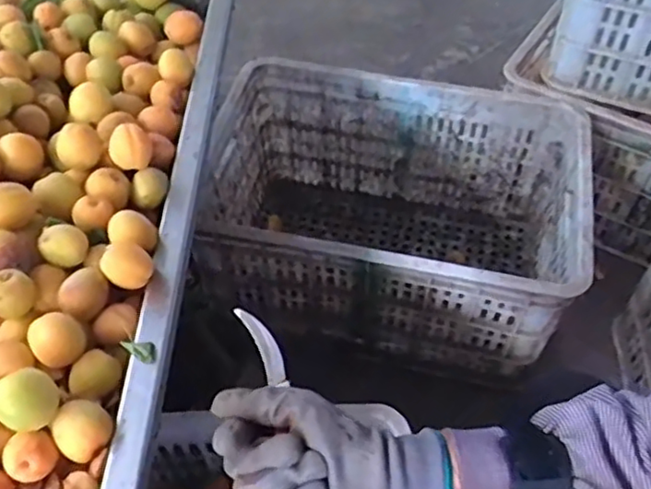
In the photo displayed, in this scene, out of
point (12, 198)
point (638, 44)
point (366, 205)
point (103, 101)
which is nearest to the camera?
point (12, 198)

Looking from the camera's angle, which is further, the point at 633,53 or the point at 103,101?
the point at 633,53

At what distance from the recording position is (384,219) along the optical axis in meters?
1.162

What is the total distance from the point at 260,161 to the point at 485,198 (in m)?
0.406

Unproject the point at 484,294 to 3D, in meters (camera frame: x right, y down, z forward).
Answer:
(0.199, 0.062, 0.797)

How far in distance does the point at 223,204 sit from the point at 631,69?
2.030 ft

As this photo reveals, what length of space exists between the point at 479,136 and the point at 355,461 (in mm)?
761

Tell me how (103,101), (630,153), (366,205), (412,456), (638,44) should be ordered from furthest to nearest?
1. (366,205)
2. (630,153)
3. (638,44)
4. (103,101)
5. (412,456)

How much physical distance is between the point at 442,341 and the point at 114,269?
0.543 meters

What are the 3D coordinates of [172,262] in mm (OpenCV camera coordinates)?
(-130, 16, 547)

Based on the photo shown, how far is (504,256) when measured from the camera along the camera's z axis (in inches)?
43.52

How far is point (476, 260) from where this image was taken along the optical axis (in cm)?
111.0

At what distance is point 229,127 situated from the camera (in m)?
0.986

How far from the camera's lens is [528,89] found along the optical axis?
98.1 cm

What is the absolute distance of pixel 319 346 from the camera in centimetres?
99.6

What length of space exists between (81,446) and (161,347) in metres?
0.091

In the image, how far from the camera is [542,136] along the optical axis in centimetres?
97.6

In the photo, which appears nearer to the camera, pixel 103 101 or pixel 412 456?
pixel 412 456

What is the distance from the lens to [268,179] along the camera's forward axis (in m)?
1.192

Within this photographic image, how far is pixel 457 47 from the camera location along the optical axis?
149.4 centimetres

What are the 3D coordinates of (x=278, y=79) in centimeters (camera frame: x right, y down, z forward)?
(-7.6, -26.9, 104.7)

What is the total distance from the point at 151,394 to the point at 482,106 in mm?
694

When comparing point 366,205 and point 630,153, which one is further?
point 366,205
